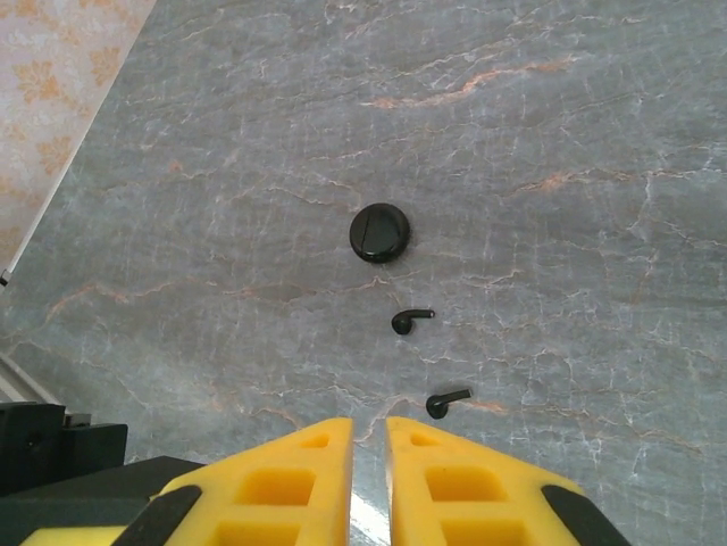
> In this picture, how far from the camera is the spot at 585,324 in inches? Answer in JSON.
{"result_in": 11.7}
> In this picture, how far from the camera is the spot at 106,372 in inches? Answer in JSON.
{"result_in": 17.3}
> In this picture, how far from the camera is the spot at 700,507 in inches? Answer in JSON.
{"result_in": 9.9}
> In this picture, how far from the camera is the spot at 511,430 in inches? Answer in JSON.
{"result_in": 11.7}
> In this picture, how far from the camera is the spot at 694,175 in inches? Answer in JSON.
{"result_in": 11.6}
> In this picture, how far from the camera is the spot at 626,482 in inches? Answer in JSON.
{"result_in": 10.5}
